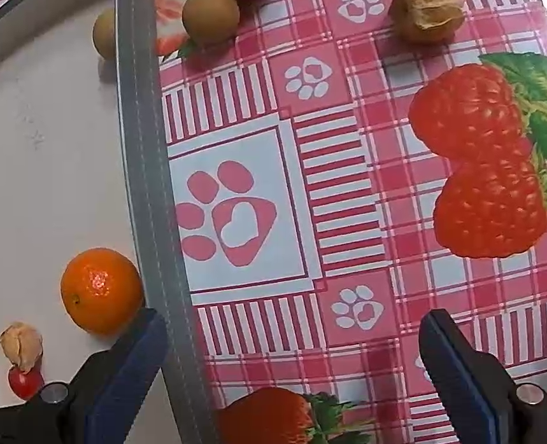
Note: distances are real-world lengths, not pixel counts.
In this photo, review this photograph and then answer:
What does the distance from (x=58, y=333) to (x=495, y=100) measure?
0.829 ft

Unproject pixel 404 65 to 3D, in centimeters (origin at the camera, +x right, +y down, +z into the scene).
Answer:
(5.2, -6.3, 14.3)

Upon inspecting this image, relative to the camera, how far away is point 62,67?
0.193 meters

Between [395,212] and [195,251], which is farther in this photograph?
[195,251]

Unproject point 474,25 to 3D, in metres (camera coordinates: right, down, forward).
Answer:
(0.082, -0.081, 0.132)

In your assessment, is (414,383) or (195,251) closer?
(414,383)

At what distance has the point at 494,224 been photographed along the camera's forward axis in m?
0.134

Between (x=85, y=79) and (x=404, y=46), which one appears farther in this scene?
(x=85, y=79)

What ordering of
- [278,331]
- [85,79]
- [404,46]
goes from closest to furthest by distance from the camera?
[404,46] → [278,331] → [85,79]

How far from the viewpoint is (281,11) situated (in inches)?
6.18

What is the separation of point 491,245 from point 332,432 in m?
0.106

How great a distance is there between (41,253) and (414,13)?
8.81 inches

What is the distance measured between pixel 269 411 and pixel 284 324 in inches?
1.80

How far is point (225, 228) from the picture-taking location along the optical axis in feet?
0.554

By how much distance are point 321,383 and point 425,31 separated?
0.484 ft

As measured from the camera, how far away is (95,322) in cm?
15.2

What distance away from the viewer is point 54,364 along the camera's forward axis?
0.669 feet

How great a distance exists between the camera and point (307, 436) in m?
0.162

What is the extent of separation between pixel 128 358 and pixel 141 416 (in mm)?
128

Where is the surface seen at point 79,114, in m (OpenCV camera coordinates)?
(-0.106, -0.057, 0.188)

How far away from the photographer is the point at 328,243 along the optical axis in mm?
155

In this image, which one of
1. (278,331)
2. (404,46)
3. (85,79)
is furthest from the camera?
(85,79)

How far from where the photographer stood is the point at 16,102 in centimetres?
20.6
